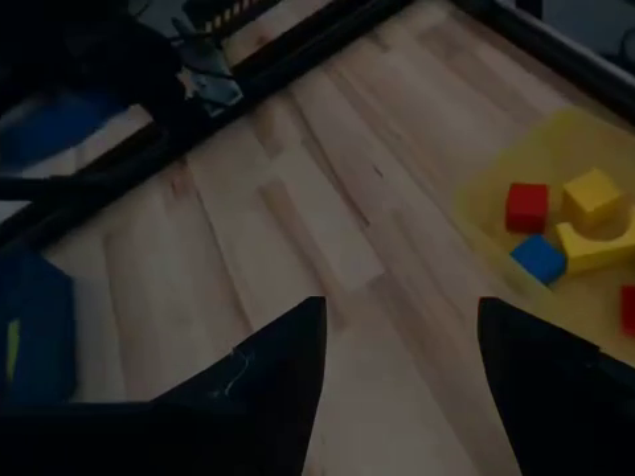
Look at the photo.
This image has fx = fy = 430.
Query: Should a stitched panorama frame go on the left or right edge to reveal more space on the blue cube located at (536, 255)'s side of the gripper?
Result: right
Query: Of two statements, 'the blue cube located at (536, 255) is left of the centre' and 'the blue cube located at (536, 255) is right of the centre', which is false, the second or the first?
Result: the first
